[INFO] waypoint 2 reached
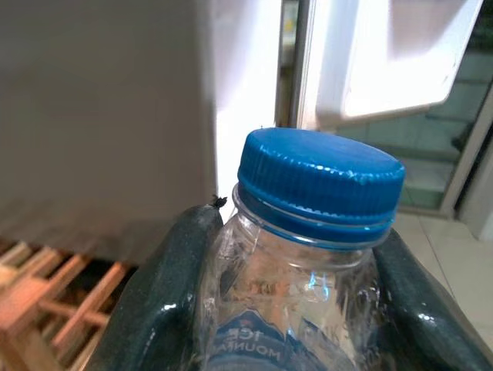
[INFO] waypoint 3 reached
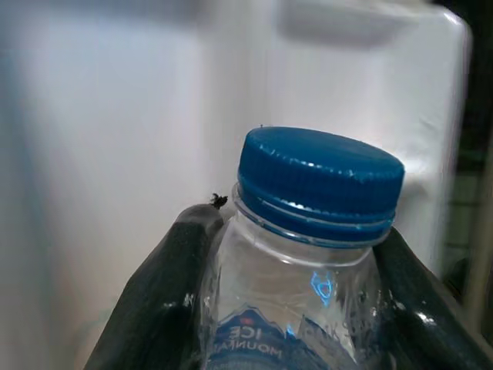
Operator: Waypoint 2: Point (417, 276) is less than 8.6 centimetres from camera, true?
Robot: yes
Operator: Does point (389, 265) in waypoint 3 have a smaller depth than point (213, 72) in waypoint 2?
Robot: yes
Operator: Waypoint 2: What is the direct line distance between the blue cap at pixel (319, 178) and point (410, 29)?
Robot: approximately 66.8 centimetres
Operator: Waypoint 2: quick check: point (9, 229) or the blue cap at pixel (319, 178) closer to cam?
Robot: the blue cap at pixel (319, 178)
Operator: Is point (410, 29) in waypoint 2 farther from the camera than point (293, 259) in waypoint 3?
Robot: yes
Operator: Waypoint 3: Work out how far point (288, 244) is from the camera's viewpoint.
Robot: approximately 6.3 centimetres
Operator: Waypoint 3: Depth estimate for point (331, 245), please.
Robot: approximately 6.1 centimetres
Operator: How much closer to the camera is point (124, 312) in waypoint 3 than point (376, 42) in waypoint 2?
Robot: 50.7 centimetres
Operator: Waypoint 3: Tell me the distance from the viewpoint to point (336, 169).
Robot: approximately 5.6 centimetres
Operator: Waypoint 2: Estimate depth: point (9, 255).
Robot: approximately 30.4 centimetres
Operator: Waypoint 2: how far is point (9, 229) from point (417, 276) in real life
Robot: approximately 37.9 centimetres
